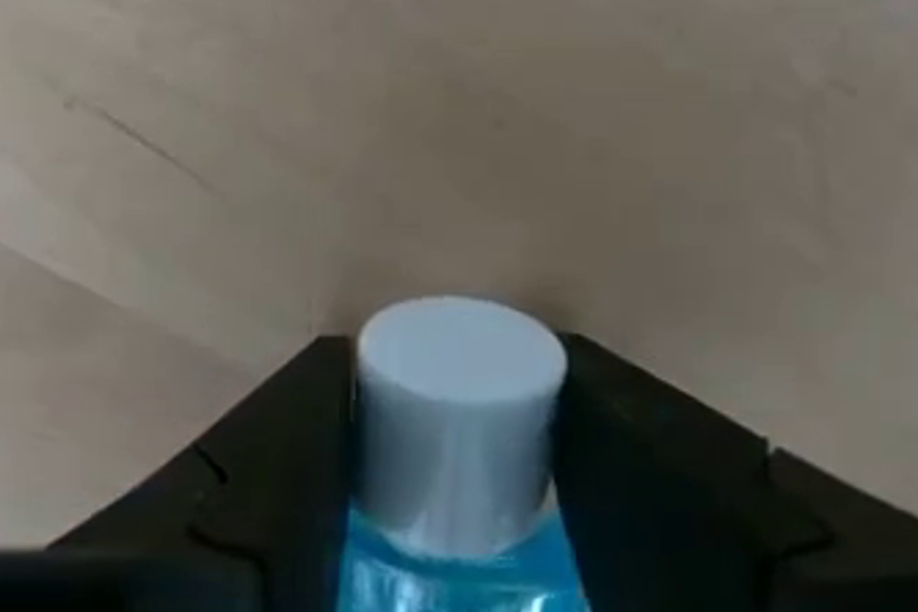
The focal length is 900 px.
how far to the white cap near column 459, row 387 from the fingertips 22 mm
